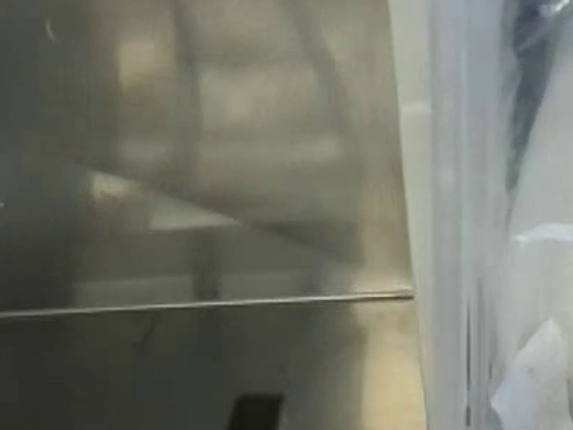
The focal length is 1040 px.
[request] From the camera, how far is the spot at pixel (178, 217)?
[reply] About 0.569 meters.
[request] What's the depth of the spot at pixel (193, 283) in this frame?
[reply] About 0.584 meters.
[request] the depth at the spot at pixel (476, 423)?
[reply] About 0.308 meters.
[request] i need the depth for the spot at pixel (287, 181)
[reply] About 0.549 meters.
